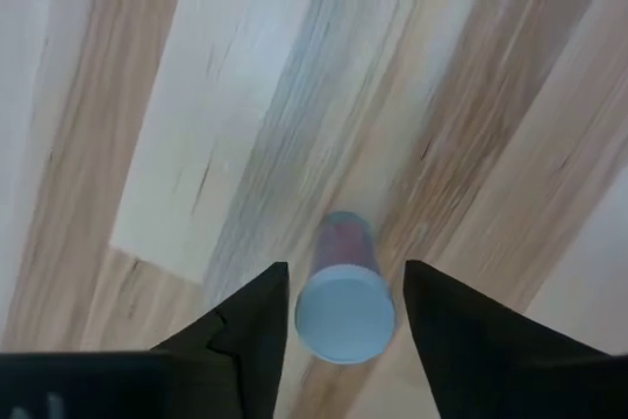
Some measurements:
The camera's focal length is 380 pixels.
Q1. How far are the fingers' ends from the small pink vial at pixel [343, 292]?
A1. 17 mm

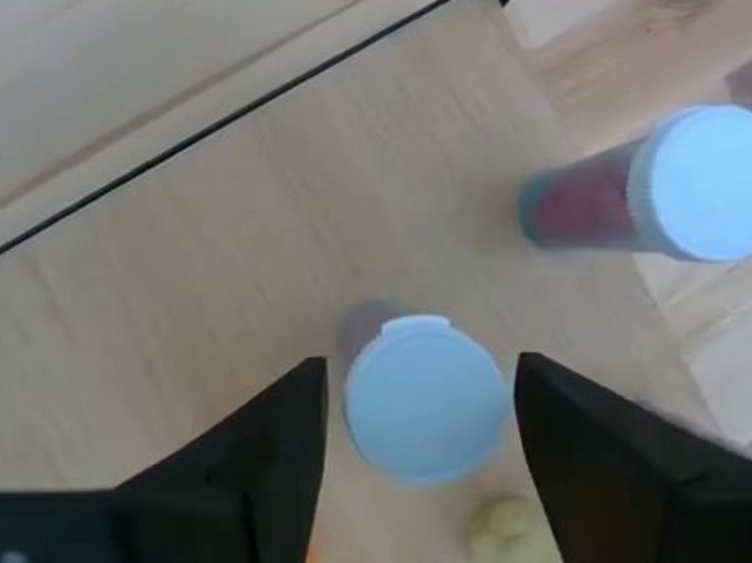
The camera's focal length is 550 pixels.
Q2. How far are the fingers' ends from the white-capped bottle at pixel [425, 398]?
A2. 19 mm

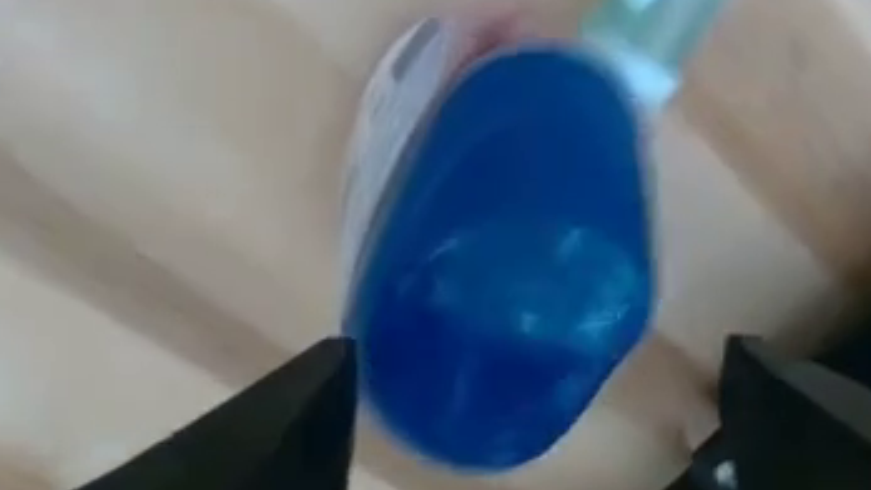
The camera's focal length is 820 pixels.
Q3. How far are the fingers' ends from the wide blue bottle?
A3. 16 mm

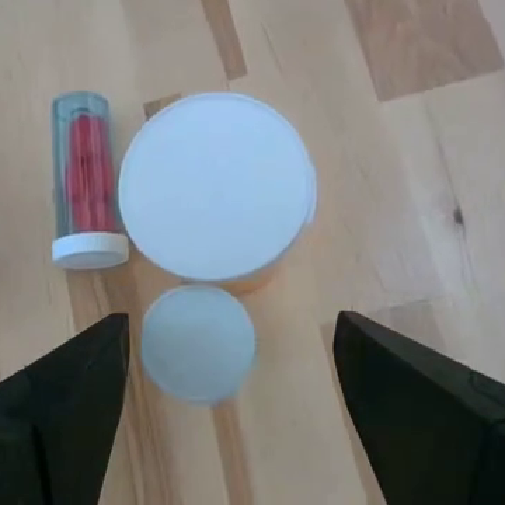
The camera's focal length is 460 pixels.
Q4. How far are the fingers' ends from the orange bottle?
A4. 34 mm

